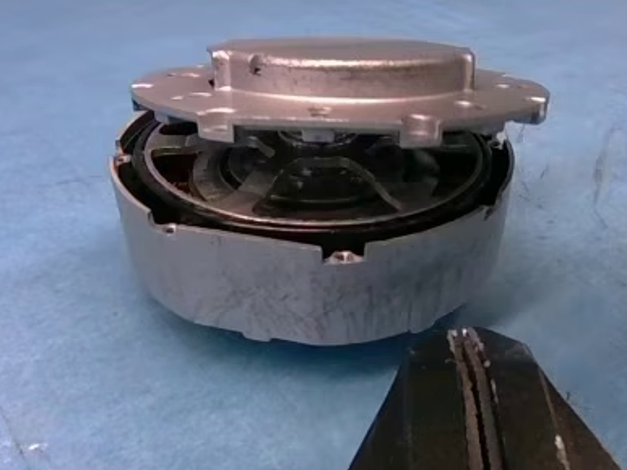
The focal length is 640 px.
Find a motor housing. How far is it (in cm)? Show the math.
Location: (312, 261)
Edge pixels: (113, 184), (509, 198)
Apparent size = √((509 − 113)² + (198 − 184)²) = 396 px
Physical size ≈ 8.0 cm
Distance from the camera = focal length × physical size ÷ apparent size = 640 × 8.0 ÷ 396 = 12.9 cm
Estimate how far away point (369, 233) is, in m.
0.124
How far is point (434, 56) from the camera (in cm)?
12.1
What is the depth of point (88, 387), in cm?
13.7
